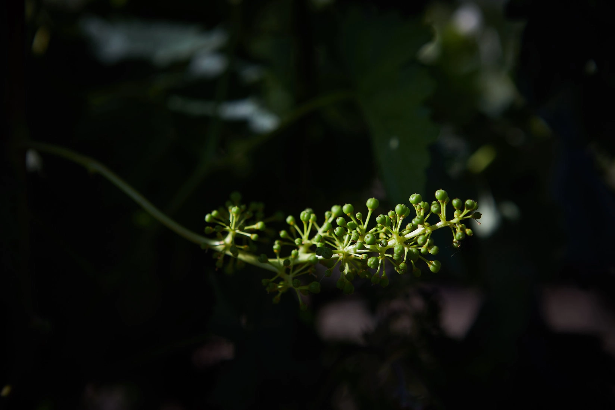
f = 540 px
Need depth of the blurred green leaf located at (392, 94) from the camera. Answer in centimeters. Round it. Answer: 20 centimeters
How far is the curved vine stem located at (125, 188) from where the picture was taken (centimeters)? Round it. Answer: 18 centimeters
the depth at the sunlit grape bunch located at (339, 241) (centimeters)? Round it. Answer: 15 centimeters
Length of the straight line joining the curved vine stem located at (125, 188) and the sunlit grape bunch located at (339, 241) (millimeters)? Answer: 78 millimeters
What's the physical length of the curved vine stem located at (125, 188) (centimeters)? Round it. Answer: 7 centimeters
